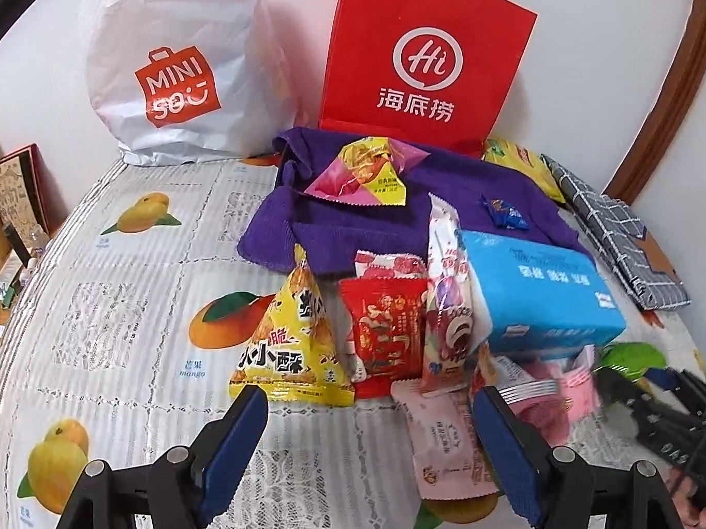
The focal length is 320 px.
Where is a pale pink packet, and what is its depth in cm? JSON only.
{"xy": [447, 443], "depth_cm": 15.7}
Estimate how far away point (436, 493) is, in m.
0.143
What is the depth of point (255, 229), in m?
0.214
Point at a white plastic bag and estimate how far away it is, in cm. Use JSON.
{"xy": [173, 65], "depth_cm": 20.8}
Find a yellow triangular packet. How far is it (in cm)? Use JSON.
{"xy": [293, 339], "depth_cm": 15.7}
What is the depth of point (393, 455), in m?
0.165
